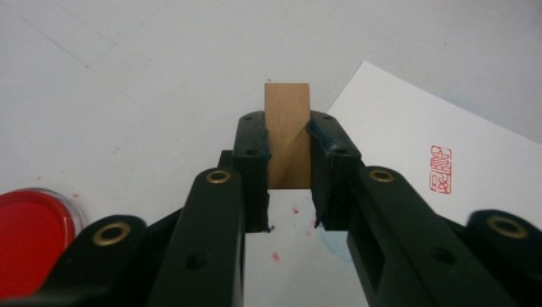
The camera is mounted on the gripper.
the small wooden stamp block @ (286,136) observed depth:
10 cm
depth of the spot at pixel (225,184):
7 cm
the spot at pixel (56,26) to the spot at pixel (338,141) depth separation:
16 cm
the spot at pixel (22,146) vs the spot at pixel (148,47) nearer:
the spot at pixel (22,146)
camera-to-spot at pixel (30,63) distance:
23 cm
